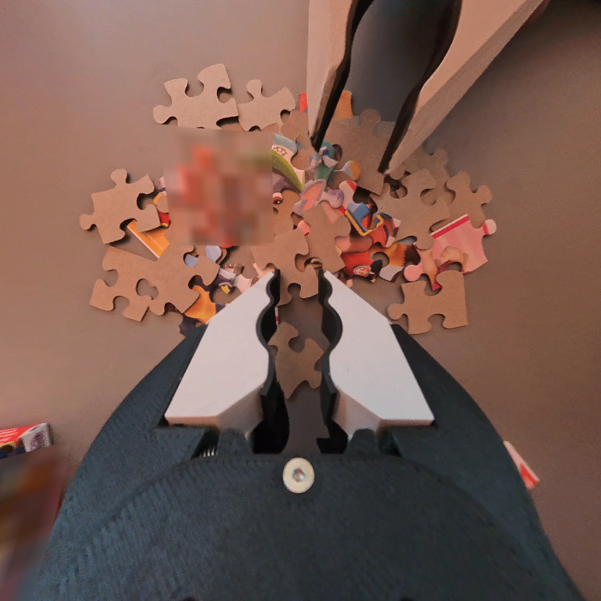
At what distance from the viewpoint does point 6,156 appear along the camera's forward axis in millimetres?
156

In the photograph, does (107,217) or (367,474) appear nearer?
(367,474)

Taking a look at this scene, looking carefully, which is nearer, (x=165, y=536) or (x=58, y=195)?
(x=165, y=536)

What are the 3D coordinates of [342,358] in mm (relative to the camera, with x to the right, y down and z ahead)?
(13, 18, 80)

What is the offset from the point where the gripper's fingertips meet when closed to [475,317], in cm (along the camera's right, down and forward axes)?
(11.4, 2.7, 1.2)

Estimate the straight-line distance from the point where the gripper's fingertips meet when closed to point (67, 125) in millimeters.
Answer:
172

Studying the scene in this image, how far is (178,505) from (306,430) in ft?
0.428

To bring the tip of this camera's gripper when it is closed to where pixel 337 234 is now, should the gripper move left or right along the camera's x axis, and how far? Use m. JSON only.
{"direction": "right", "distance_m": 0.022}

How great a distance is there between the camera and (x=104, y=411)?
6.35 inches

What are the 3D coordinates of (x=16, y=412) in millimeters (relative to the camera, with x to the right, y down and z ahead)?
(-180, 71, 160)

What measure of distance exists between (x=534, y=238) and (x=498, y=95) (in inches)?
3.67

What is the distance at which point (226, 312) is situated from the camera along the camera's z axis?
100mm

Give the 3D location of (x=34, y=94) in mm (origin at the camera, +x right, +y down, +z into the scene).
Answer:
(-164, -127, 155)

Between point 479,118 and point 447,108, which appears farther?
point 479,118

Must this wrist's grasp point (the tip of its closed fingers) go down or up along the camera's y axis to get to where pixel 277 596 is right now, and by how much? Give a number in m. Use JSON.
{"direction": "down", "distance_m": 0.058}

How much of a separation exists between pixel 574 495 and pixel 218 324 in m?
0.254

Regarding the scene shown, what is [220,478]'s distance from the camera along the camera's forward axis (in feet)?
0.160

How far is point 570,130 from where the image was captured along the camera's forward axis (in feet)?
0.524

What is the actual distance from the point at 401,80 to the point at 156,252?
0.616 ft

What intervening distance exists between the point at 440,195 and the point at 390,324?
115 mm

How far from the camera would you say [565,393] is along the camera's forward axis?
16.5cm

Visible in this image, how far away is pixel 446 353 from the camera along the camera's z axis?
16.4 cm

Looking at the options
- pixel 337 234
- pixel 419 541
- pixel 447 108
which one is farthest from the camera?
pixel 337 234

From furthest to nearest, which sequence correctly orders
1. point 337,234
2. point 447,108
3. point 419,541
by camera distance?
1. point 337,234
2. point 447,108
3. point 419,541

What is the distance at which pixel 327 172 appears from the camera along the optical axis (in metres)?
0.143

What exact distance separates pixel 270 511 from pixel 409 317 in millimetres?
142

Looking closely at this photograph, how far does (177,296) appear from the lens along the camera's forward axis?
0.156 metres
